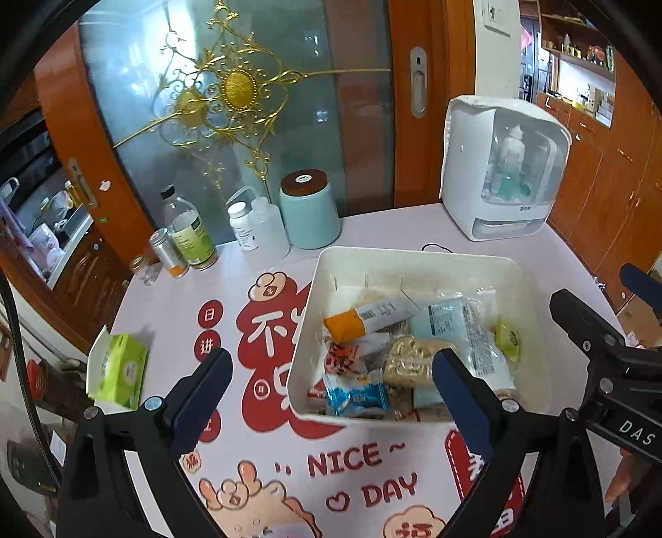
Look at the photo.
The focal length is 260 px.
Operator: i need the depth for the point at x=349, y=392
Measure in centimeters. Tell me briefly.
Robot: Approximately 25.9 cm.
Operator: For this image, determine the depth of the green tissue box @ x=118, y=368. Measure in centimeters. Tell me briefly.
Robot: It's about 29.4 cm away.
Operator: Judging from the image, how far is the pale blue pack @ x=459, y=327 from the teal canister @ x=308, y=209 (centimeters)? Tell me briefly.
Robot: Roughly 31.3 cm.
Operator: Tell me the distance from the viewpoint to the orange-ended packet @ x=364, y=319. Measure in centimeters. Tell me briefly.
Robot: Somewhere near 32.3 cm.
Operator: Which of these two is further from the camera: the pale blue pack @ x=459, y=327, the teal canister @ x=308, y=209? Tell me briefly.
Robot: My answer is the teal canister.
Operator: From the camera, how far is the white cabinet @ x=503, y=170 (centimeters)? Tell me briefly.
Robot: 35.8 cm.
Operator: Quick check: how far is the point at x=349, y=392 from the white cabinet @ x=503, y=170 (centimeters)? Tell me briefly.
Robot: They're about 45.5 cm apart.
